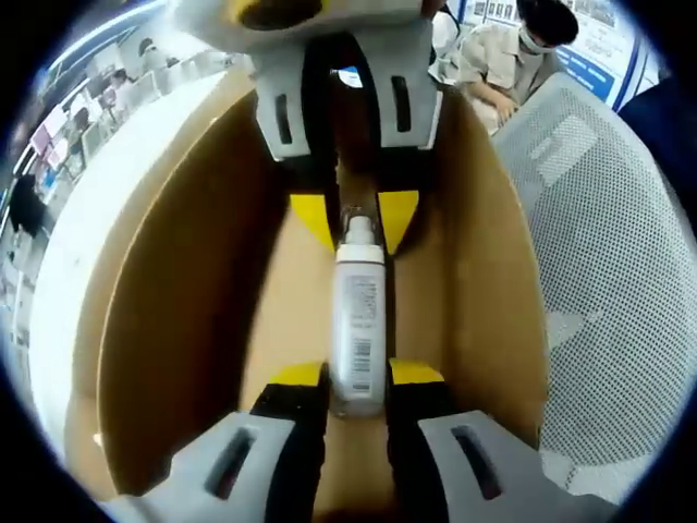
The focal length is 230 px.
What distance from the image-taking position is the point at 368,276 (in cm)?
12.7

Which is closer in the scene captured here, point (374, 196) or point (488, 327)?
point (488, 327)

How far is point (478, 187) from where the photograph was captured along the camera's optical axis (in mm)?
111

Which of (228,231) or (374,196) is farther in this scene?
(374,196)

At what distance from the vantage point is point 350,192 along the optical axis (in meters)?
0.185

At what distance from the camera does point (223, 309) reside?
0.132 metres

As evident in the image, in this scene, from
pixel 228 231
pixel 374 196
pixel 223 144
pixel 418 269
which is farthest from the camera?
pixel 374 196

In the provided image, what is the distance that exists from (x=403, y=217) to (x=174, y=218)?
0.391 ft

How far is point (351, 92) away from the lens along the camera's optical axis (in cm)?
13.6

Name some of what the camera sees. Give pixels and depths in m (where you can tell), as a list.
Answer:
- seated person (506, 60)
- white tube (359, 327): 0.114 m

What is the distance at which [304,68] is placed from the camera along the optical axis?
2.96 inches

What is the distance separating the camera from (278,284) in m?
0.148

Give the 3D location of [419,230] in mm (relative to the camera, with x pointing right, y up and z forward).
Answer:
(48, 22, 169)

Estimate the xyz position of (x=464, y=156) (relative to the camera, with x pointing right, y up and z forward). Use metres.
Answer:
(0.071, 0.068, 0.130)

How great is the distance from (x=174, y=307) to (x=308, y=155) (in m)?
0.105

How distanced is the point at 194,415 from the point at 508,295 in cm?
18.0

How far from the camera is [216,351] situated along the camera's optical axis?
122 mm

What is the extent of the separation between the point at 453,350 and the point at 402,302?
1.81 inches
